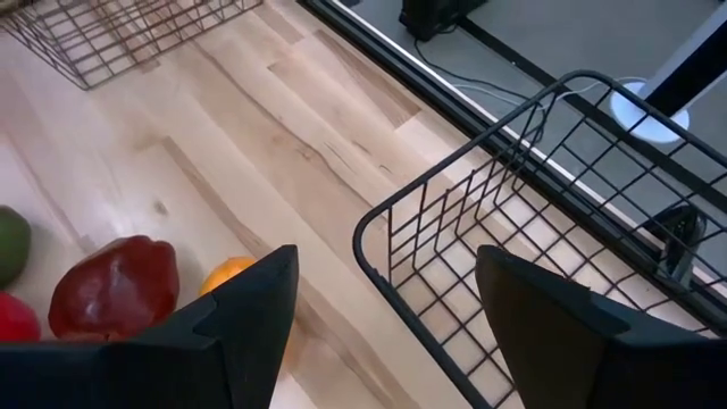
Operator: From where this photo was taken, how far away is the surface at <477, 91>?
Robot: The distance between the lens and the surface at <477, 91> is 153.1 centimetres.
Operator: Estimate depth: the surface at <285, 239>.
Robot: The depth of the surface at <285, 239> is 32.9 centimetres.
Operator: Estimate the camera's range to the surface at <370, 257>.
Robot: The estimated depth of the surface at <370, 257> from the camera is 32.2 centimetres.
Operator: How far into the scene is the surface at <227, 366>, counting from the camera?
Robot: From the lens, the surface at <227, 366> is about 6.1 centimetres away.
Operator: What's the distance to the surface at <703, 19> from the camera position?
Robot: The estimated depth of the surface at <703, 19> from the camera is 174.3 centimetres.
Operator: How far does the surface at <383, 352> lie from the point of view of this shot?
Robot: Seen from the camera, the surface at <383, 352> lies at a depth of 28.8 centimetres.
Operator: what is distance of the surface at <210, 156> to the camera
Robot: Measured from the camera, the surface at <210, 156> is 36.6 centimetres away.
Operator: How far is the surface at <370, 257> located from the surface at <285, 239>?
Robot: The distance from the surface at <370, 257> to the surface at <285, 239> is 7.7 centimetres.
